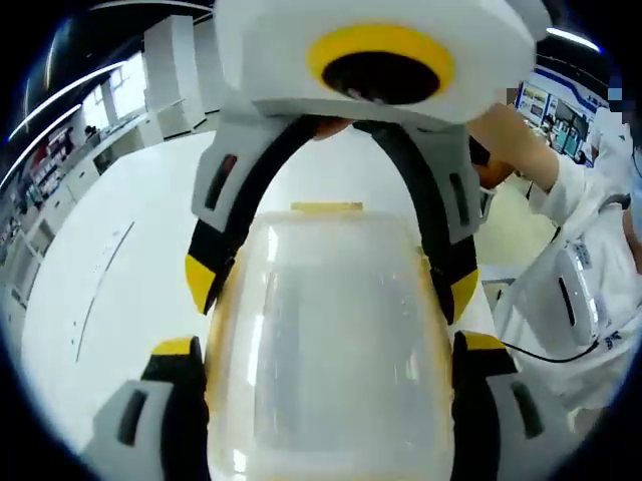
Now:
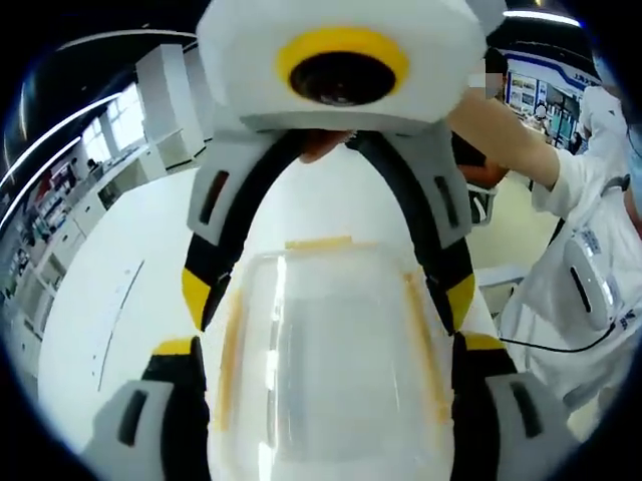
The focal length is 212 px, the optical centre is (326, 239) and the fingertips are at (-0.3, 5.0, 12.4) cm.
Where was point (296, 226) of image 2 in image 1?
[302, 192]
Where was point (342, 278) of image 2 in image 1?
[350, 246]
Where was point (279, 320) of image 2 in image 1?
[279, 288]
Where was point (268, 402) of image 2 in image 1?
[259, 381]
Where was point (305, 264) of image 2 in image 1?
[312, 228]
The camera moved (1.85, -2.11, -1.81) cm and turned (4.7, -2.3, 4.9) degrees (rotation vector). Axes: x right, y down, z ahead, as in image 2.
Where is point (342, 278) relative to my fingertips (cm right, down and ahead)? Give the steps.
Match in image 1: (350, 246)
Lens distortion: small
With the camera's turn undone = (350, 246) rotated by (-4.7, 2.3, -4.9) degrees = (360, 261)
Shift in x = 360 − 342 = 18 px
Pixels from centre = 360 − 326 = 34 px
Depth = (focal length × move right − pixels from centre × move ahead) / shift = (212 × 1.85 − 34 × (-1.81)) / 18 = (392.2 − (-61.54)) / 18 = 453.74 / 18 = 25.2 cm
Right of the camera = (x − centre x) × depth / focal length = (342 − 326) × 25.2 / 212 = 1.9 cm
Down from the camera = (y − centre y) × depth / focal length = (278 − 239) × 25.2 / 212 = 4.6 cm
From the fingertips = (right, down, depth) − fingertips = (1.9, 4.6, 25.2) − (-0.3, 5.0, 12.4) = (2.2, -0.4, 12.8) cm
Between the fingers? no
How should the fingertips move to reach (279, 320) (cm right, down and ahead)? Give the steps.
Match in image 1: (279, 288)
Lens distortion: too large to triangulate
Depth ≈ 21.9 cm
Right of the camera ≈ -5.2 cm
Down from the camera ≈ 8.9 cm
From the fingertips = (right, down, depth) − fingertips = (-5.2, 8.9, 21.9) − (-0.3, 5.0, 12.4) = (-4.9, 3.9, 9.5) cm
Between the fingers? no
